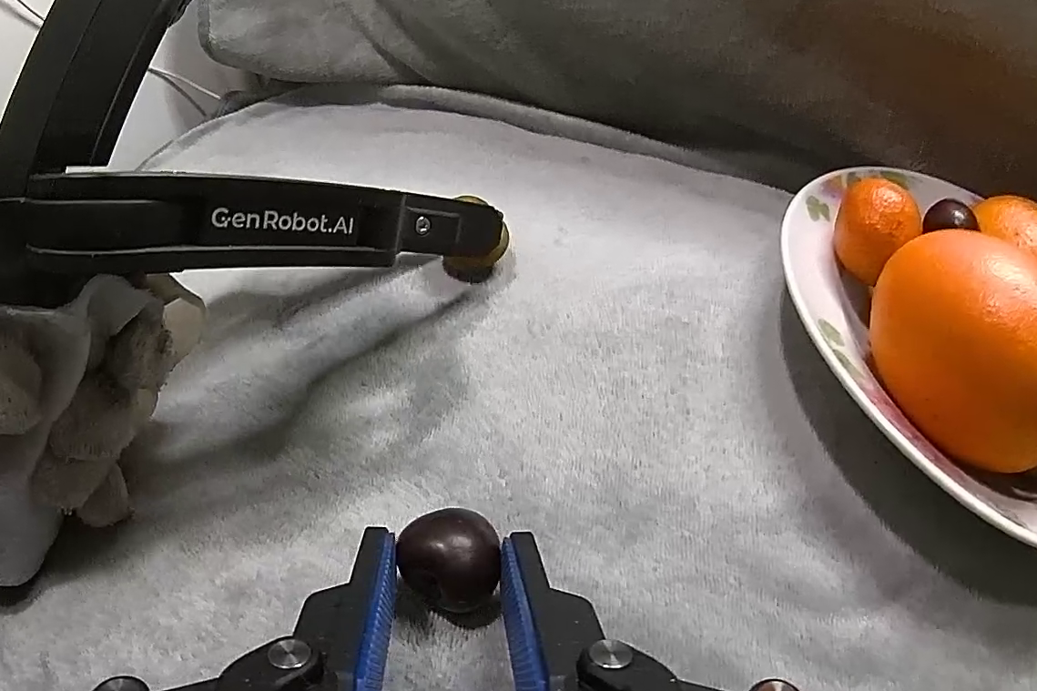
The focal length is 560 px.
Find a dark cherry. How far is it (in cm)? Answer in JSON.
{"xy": [447, 571], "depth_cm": 11.7}
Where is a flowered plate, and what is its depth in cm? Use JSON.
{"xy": [814, 287], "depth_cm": 14.2}
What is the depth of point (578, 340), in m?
0.177
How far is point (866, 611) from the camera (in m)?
0.103
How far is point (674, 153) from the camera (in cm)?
24.3
